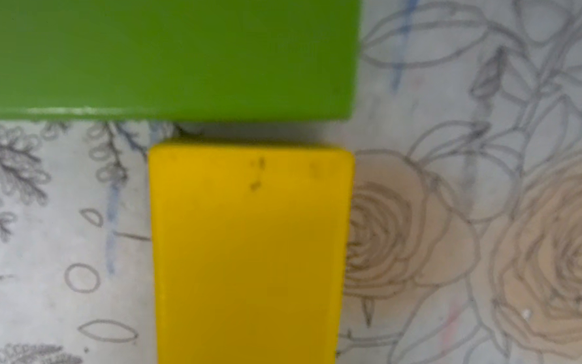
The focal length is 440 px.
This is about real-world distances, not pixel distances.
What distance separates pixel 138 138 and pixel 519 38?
65mm

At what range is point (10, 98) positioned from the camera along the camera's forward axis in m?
0.060

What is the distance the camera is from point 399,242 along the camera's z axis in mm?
84

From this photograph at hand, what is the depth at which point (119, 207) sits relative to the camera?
0.078m

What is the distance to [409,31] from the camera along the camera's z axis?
0.078m

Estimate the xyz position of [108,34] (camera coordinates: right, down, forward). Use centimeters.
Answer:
(-2.5, -1.8, 6.0)

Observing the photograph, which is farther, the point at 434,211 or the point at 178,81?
the point at 434,211

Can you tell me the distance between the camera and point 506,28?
0.262 feet

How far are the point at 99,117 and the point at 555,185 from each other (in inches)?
3.06

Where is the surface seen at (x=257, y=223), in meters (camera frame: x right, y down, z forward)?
(-0.005, 0.006, 0.066)

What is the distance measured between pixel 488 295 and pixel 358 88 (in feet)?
0.147

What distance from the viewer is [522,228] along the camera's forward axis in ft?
0.282

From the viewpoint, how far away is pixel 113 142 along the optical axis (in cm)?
7.6

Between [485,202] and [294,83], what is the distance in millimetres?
44

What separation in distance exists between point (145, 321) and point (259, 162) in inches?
1.58

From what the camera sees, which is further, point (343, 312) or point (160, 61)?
point (343, 312)

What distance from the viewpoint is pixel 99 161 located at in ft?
0.250

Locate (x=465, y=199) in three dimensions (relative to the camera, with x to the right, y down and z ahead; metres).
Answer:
(0.031, 0.004, 0.084)

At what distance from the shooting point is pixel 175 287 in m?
0.066
